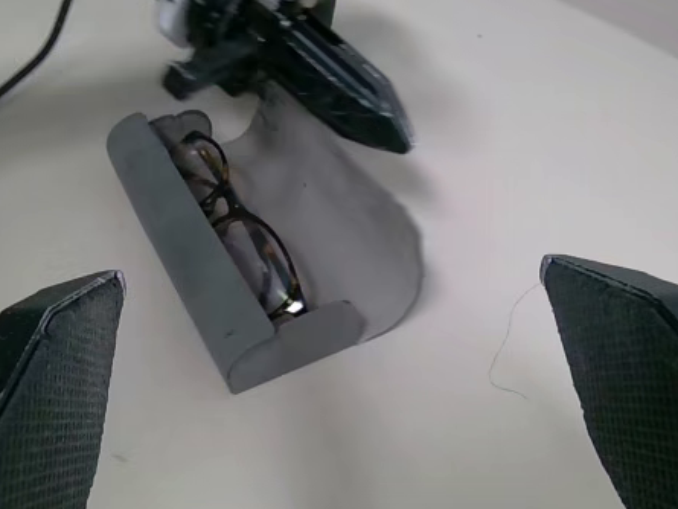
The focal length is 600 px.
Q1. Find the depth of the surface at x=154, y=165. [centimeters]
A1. About 26.4 cm from the camera.

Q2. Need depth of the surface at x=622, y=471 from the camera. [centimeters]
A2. Estimated at 8.3 cm.

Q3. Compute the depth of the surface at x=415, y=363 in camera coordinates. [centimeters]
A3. It's roughly 23.6 cm from the lens.

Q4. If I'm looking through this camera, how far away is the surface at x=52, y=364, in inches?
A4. The surface at x=52, y=364 sits about 2.7 in away.

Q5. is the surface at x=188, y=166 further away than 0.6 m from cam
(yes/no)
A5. No

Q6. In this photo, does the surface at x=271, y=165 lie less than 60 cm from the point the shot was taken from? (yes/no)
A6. Yes

